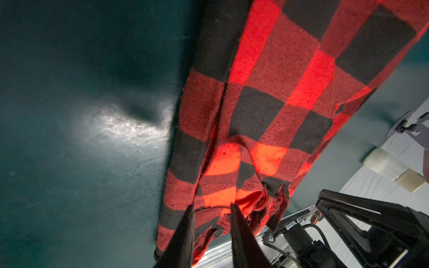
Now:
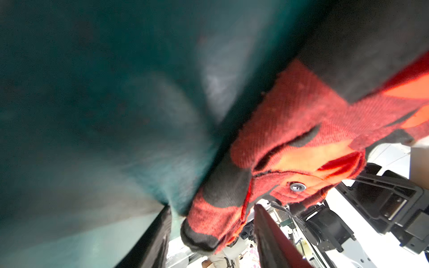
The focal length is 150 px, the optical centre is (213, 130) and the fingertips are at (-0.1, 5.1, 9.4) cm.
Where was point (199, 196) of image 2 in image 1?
[159, 225]
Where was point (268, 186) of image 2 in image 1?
[207, 218]
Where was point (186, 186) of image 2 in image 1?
[148, 217]
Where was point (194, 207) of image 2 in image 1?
[159, 233]
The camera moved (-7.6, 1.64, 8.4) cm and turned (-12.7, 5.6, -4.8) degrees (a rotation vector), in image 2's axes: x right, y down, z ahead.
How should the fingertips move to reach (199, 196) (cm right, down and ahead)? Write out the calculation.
Same point in image 1: (159, 225)
Lens distortion: small
Corrected for the turn = (159, 225) rotated by (12.7, -5.6, 4.8) degrees = (142, 181)
Parallax in x = 142 - 199 = -57 px
Pixels from centre = 142 - 213 = -71 px
Depth = (focal length × move right - pixels from centre × move ahead) / parallax = (150 × (-7.6) - (-71) × 8.4) / (-57) = (-1140 - (-596.4)) / (-57) = -543.6 / (-57) = 9.5 cm
Right of the camera ≈ -0.9 cm
Down from the camera ≈ 3.9 cm
Offset = (right, down, depth) - fingertips = (-0.9, 3.9, 9.5) - (-0.1, 5.1, 9.4) = (-0.8, -1.2, 0.1) cm
Between the fingers? maybe
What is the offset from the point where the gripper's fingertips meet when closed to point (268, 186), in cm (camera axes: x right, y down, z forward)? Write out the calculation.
Same point in image 1: (207, 218)
Lens distortion: small
Corrected for the turn = (207, 218) rotated by (12.7, -5.6, 4.8) degrees = (188, 177)
Parallax in x = 188 - 268 = -80 px
Pixels from centre = 188 - 213 = -25 px
Depth = (focal length × move right - pixels from centre × move ahead) / parallax = (150 × (-7.6) - (-25) × 8.4) / (-80) = (-1140 - (-210)) / (-80) = -930 / (-80) = 11.6 cm
Right of the camera ≈ 4.3 cm
Down from the camera ≈ 4.1 cm
Offset = (right, down, depth) - fingertips = (4.3, 4.1, 11.6) - (-0.1, 5.1, 9.4) = (4.4, -1.0, 2.2) cm
Between the fingers? no
